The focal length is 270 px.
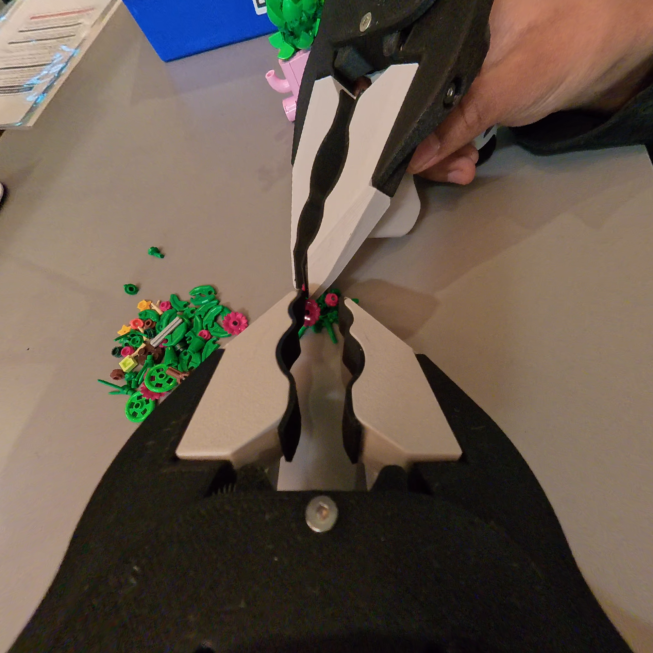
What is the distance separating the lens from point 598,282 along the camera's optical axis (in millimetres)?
154

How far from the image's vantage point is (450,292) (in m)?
0.166

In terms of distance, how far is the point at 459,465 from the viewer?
0.203 feet

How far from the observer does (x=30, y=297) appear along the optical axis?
0.703 ft

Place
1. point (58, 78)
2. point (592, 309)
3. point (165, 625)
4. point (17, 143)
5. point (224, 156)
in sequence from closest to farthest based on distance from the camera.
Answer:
point (165, 625) < point (592, 309) < point (224, 156) < point (17, 143) < point (58, 78)

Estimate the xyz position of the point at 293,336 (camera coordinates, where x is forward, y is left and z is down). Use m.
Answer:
(0.105, 0.013, 0.004)

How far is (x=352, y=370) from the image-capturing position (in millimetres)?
110

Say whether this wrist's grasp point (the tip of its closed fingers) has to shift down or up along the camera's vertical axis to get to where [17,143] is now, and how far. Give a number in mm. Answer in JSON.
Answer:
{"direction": "up", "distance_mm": 179}

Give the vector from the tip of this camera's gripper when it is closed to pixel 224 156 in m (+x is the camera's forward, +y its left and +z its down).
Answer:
(0.083, 0.088, -0.132)

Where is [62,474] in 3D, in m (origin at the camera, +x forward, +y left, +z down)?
(0.163, 0.157, 0.088)

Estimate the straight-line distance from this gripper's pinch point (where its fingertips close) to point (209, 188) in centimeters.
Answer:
15.6

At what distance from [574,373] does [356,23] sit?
18.9cm

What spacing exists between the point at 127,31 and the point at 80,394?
445mm

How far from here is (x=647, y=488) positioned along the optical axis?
0.121 metres

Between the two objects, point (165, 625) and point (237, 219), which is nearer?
point (165, 625)

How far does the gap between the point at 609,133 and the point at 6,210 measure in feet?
1.572

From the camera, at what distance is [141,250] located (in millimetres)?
214

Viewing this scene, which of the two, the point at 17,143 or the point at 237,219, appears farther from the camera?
the point at 17,143

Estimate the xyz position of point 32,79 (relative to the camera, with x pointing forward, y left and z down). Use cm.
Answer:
(32.9, 35.3, -29.7)

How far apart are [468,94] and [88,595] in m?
0.181

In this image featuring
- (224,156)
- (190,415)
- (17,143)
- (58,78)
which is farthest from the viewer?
(58,78)

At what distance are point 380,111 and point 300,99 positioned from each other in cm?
6.1

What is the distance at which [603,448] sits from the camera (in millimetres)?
128

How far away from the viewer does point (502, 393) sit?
0.468 feet

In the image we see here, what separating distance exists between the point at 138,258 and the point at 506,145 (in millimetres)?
287

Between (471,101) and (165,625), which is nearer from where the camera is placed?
(165,625)

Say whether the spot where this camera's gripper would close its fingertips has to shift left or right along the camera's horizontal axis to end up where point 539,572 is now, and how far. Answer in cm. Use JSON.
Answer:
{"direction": "right", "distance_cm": 3.4}
